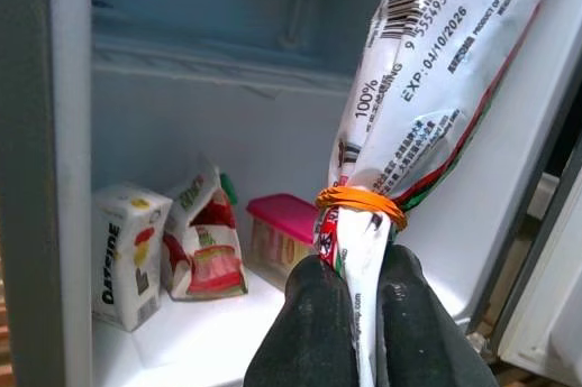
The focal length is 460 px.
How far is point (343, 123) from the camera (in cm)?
9.5
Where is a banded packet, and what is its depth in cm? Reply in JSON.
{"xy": [129, 212], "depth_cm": 30.4}
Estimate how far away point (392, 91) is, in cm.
9.0
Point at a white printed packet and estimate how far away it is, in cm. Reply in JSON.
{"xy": [454, 12], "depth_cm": 9.0}
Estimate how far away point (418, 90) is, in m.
0.090
